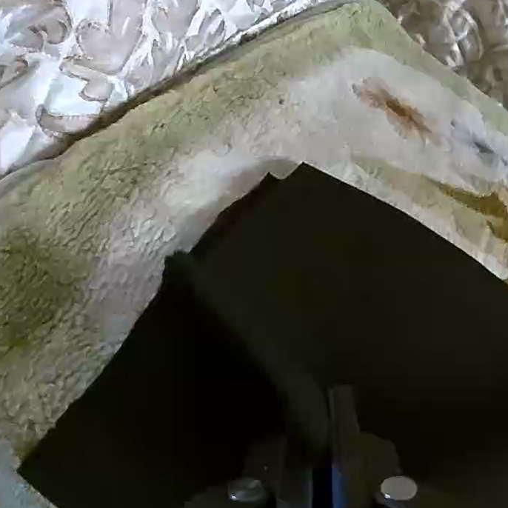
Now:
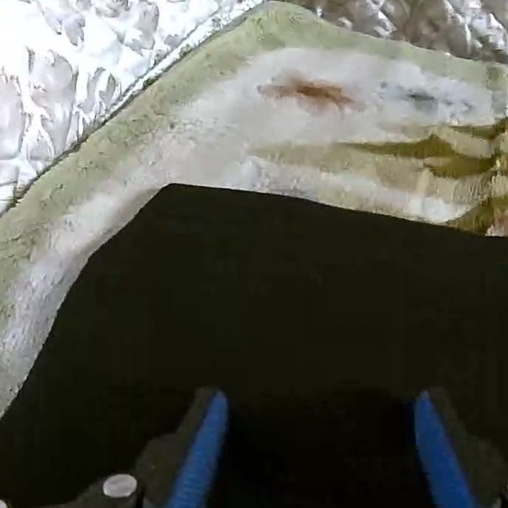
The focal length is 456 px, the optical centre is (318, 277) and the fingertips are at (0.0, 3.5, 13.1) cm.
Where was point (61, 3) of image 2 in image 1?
out of view
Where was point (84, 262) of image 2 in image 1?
[204, 228]
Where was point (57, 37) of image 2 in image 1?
out of view
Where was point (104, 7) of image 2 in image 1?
out of view
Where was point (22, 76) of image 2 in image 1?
out of view
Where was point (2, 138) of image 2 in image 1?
[111, 50]
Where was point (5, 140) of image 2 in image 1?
[113, 53]
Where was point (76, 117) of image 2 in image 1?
[180, 51]
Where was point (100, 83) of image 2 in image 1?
[212, 25]
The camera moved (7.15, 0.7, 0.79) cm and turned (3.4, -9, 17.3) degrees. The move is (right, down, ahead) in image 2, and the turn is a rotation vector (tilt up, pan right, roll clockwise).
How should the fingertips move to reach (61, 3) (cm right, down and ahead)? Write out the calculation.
In image 1: out of view, so can't triangulate
Depth ~ 20.1 cm
Right of the camera ~ -15.1 cm
Down from the camera ~ -16.1 cm
Offset = (right, down, depth) - fingertips = (-15.1, -16.1, 20.1) - (0.0, 3.5, 13.1) = (-15.1, -19.6, 7.0) cm
Between the fingers? no
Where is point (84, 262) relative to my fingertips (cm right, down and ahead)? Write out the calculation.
In image 1: (204, 228)
Lens distortion: too large to triangulate
Depth ~ 16.7 cm
Right of the camera ~ -9.4 cm
Down from the camera ~ -0.6 cm
Offset = (right, down, depth) - fingertips = (-9.4, -0.6, 16.7) - (0.0, 3.5, 13.1) = (-9.4, -4.1, 3.6) cm
Between the fingers? no
